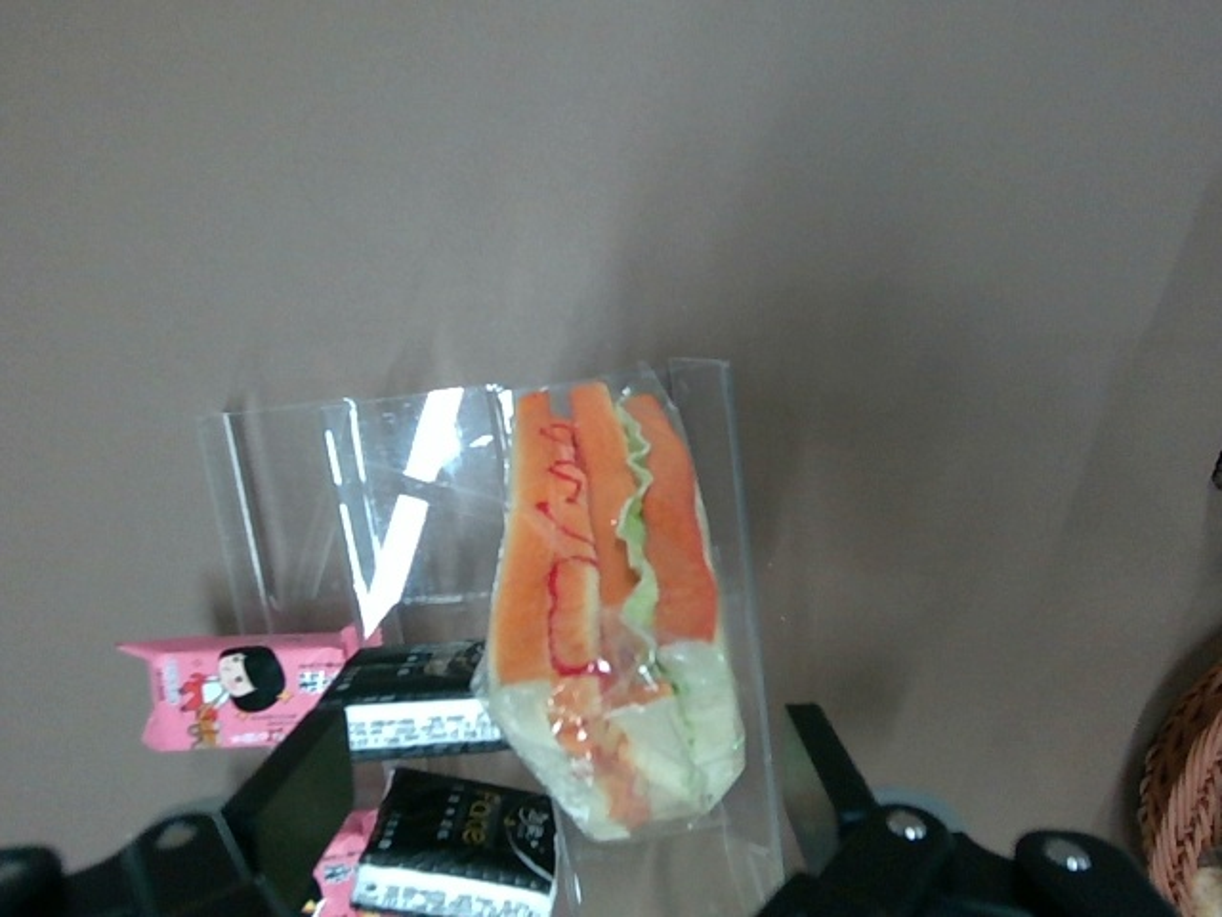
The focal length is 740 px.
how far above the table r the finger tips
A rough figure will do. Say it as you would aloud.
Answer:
twenty-four centimetres
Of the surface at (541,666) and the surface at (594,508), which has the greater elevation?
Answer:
the surface at (541,666)
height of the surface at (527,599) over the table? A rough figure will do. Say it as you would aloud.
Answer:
twenty-three centimetres
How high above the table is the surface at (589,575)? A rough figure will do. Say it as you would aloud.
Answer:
twenty-three centimetres
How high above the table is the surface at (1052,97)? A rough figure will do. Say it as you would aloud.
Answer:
zero centimetres
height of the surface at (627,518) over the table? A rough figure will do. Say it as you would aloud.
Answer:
twenty-one centimetres
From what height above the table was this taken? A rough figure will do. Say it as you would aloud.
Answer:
thirty-nine centimetres
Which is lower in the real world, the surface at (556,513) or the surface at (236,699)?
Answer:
the surface at (236,699)
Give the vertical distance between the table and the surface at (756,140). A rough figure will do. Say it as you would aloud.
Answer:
zero centimetres
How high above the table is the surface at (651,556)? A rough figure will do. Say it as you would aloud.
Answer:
twenty-three centimetres
